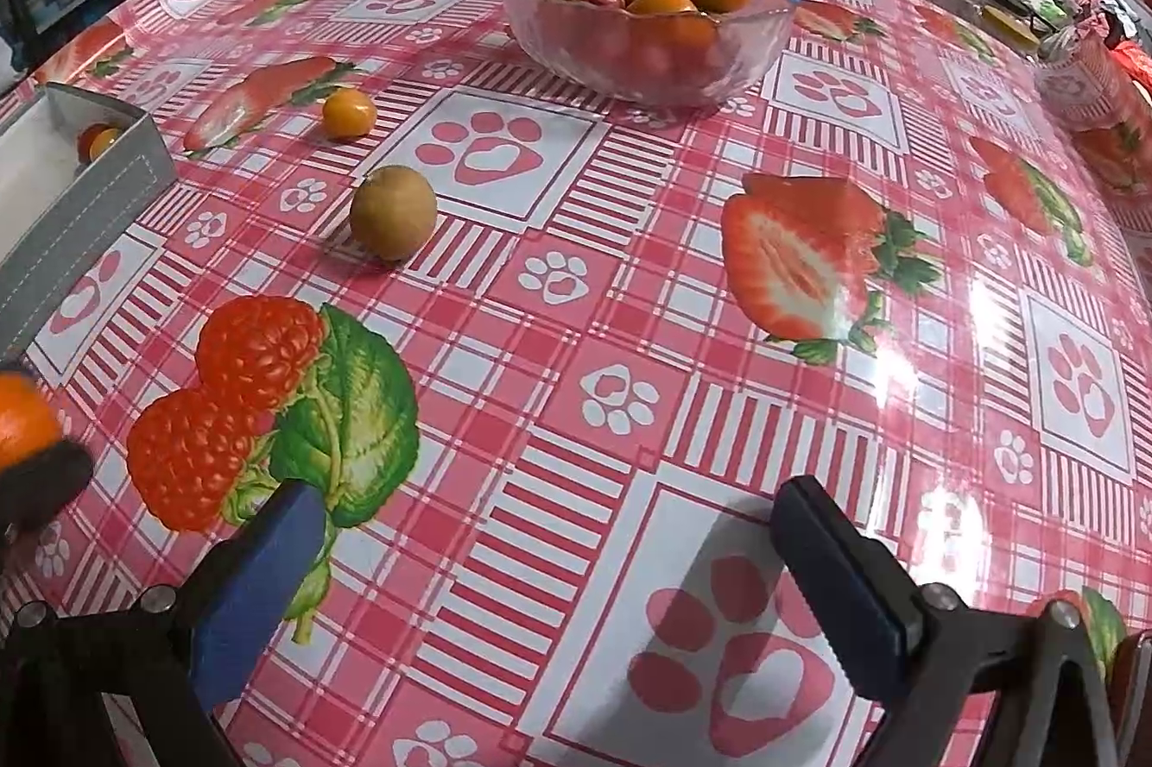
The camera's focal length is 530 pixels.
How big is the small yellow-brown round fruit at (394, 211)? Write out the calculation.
True span ≈ 2.7 cm
Endpoints: (368, 250), (420, 173)
Span in the image = √((420 - 368)² + (250 - 173)²) = 93 px
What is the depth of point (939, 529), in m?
0.105
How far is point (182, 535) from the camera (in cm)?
10.7
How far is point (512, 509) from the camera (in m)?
0.114
